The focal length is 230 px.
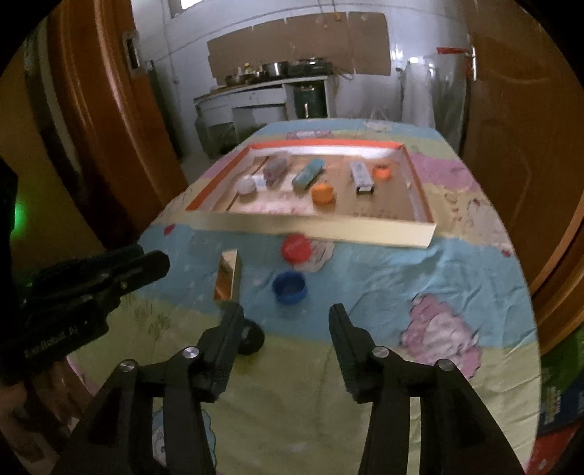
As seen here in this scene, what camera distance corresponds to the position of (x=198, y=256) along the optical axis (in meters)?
0.26

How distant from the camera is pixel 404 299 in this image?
0.18 metres

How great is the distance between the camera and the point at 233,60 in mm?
1658

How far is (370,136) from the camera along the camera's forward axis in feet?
1.49

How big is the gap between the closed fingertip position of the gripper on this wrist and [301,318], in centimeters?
5.9

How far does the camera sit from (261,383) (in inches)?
5.88

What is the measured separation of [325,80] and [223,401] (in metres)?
1.77

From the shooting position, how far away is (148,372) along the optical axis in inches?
2.45

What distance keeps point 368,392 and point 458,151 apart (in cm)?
141.2

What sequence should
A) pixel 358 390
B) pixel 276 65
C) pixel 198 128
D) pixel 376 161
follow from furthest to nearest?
pixel 198 128
pixel 276 65
pixel 376 161
pixel 358 390

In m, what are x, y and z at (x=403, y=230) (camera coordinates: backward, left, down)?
(-0.202, -0.115, -0.020)

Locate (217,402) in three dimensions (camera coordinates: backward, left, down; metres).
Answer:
(-0.141, 0.054, 0.118)

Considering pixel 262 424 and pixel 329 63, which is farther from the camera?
pixel 329 63

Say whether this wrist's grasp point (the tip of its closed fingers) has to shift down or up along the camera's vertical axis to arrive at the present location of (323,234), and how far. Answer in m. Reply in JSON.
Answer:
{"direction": "up", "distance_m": 0.054}

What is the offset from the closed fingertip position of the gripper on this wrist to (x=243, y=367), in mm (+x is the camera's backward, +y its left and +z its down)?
(-31, 36, 57)

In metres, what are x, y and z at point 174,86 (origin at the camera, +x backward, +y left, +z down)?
(-1.953, 1.385, -2.008)

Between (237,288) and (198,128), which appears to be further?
(198,128)

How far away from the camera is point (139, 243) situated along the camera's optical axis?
11.85 inches

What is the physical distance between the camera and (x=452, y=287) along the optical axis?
6.79 inches

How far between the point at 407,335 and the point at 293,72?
1.80m

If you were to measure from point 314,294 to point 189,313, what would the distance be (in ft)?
0.41

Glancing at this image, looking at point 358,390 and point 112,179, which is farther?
point 112,179

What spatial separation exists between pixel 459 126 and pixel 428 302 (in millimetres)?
1382

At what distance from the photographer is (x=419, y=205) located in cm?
24.1

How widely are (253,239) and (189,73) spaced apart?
2796 mm

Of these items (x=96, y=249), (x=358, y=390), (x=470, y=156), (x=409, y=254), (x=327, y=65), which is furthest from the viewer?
(x=327, y=65)

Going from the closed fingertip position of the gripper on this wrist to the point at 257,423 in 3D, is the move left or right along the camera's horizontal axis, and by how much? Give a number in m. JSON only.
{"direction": "left", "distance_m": 0.022}
